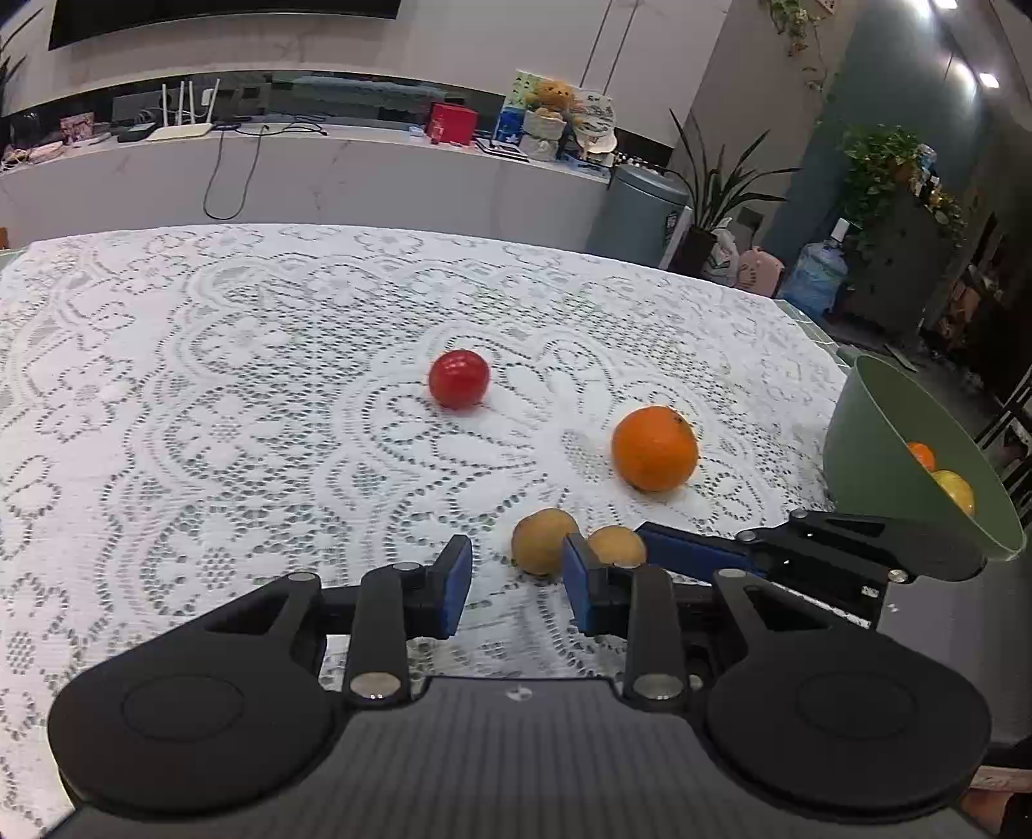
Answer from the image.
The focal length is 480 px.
Question: Approaching the orange at <653, 441> to sweep it apart from the red tomato at <460, 374>: come at it from the right or left, in camera terms?
Answer: left

Question: If the arm picks up objects in order from the right of the image to the left, which does it grab first, the orange at <653, 441> or the red tomato at <460, 374>?
Answer: the orange

